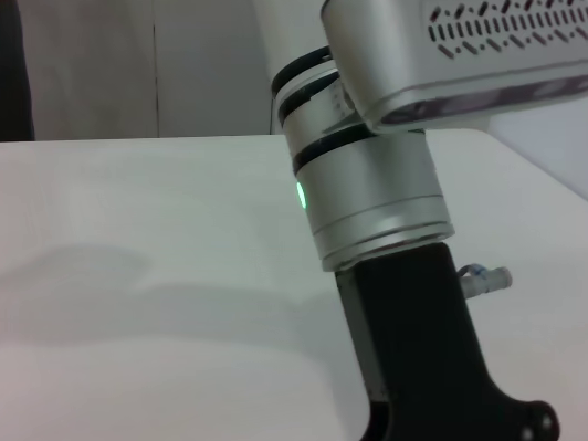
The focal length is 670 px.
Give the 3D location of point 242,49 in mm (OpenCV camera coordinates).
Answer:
(-124, -415, 1630)

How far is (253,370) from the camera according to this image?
0.413m

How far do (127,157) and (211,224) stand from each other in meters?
0.154

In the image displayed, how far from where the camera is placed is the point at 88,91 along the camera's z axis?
1.617 meters

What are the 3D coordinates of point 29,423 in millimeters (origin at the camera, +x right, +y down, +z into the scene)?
(-141, 109, 364)

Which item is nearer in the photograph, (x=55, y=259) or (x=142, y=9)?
(x=55, y=259)

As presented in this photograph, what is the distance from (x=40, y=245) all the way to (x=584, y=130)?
52.1 centimetres

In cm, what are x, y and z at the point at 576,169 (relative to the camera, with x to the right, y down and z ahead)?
(28.9, -5.2, 68.5)

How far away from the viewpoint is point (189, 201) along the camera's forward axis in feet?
1.957

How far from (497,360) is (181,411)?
0.680 feet

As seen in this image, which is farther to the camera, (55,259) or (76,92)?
(76,92)

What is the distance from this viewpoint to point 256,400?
39.1 cm

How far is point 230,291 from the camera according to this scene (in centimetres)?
48.4

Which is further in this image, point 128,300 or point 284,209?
point 284,209

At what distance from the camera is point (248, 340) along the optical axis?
437 millimetres

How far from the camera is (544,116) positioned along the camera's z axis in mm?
728

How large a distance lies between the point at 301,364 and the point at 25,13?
1.355 metres

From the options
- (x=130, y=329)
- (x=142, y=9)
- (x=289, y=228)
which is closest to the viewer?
(x=130, y=329)

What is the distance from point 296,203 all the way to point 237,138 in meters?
0.156

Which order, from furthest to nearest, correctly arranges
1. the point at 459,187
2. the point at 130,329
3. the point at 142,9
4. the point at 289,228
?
the point at 142,9 > the point at 459,187 > the point at 289,228 > the point at 130,329

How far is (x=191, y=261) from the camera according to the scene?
0.513 meters

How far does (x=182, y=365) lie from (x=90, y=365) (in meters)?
0.055

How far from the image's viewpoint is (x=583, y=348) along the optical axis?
46.1 centimetres
